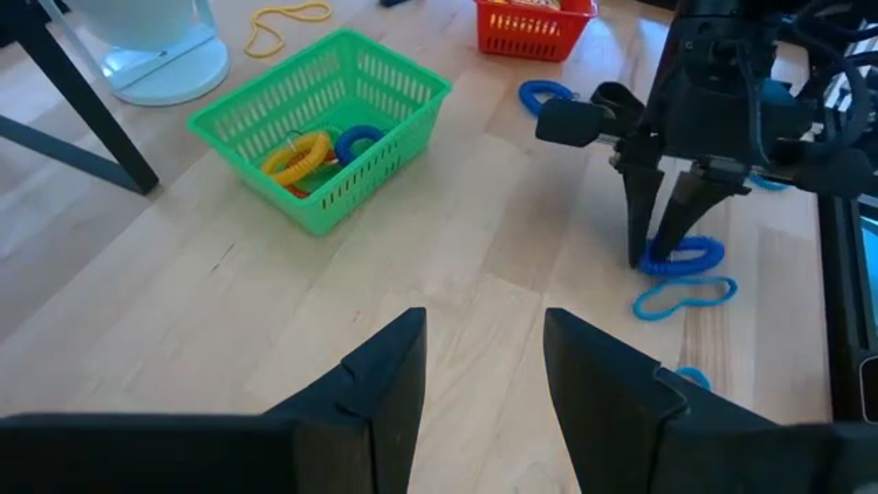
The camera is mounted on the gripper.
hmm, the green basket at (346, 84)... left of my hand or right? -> From what I can see, left.
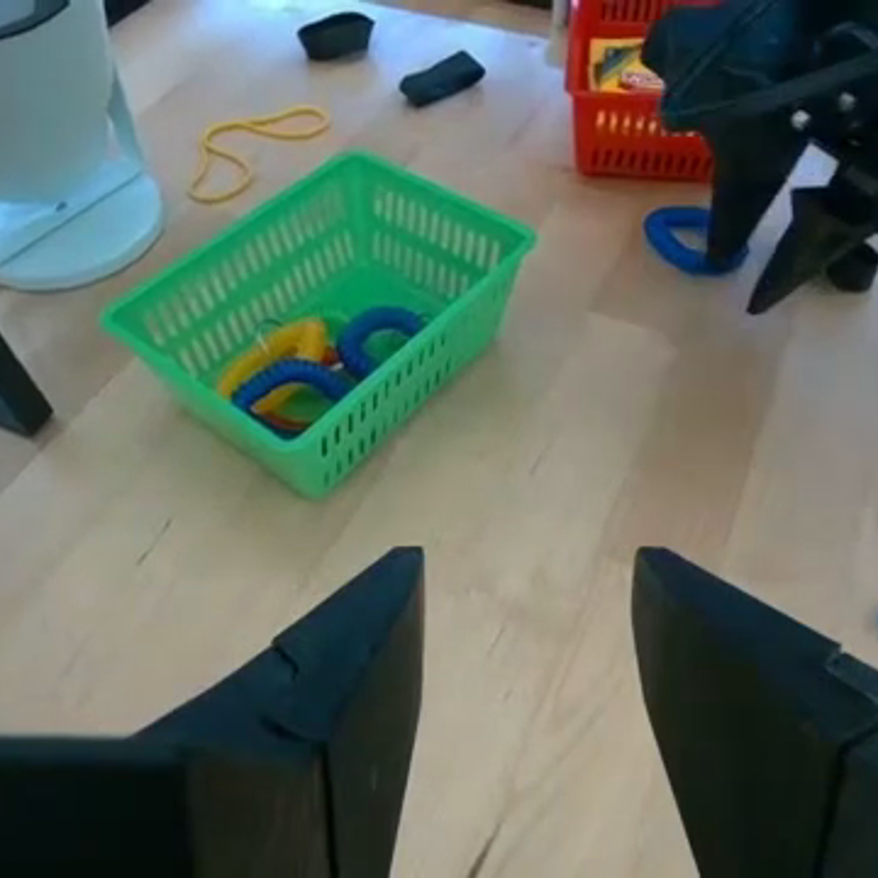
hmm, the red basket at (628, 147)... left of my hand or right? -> From what I can see, right.
